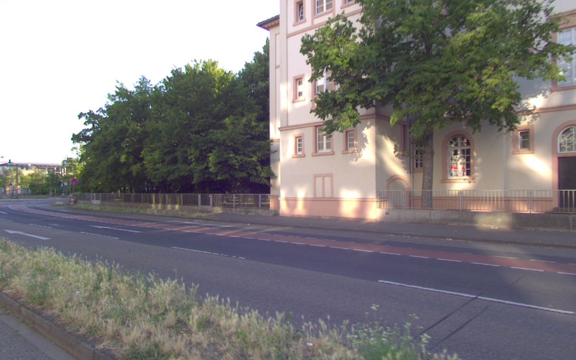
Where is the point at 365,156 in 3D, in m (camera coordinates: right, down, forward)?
(3.55, -1.06, 18.78)

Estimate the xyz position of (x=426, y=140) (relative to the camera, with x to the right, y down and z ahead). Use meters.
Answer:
(6.04, -1.70, 17.92)

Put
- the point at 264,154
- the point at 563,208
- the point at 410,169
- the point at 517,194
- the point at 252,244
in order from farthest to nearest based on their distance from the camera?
the point at 264,154 → the point at 410,169 → the point at 517,194 → the point at 563,208 → the point at 252,244

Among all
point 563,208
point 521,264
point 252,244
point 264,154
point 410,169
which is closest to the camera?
point 521,264

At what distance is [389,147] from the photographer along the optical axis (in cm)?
1955

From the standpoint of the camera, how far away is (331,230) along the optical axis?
16.3 m

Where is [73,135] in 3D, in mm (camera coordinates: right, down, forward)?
(-20607, -4163, 37585)

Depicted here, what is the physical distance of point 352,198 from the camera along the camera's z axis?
19.2 m

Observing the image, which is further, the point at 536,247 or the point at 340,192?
the point at 340,192

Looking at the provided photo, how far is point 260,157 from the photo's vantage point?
2640cm

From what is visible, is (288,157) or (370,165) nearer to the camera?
(370,165)

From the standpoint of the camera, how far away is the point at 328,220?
64.7 ft

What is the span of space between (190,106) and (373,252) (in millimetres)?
20317

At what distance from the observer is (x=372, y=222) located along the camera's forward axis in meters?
18.2

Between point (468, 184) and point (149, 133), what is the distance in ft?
78.8

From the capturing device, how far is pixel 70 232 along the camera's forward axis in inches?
573

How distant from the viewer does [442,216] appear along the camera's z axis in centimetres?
1650

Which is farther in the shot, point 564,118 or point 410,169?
point 410,169

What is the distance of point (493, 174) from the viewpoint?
61.6 feet

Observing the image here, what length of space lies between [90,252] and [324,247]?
19.4 ft

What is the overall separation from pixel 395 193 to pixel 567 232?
24.3 feet

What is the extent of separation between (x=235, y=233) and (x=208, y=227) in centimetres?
347

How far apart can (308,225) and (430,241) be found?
6.13 meters
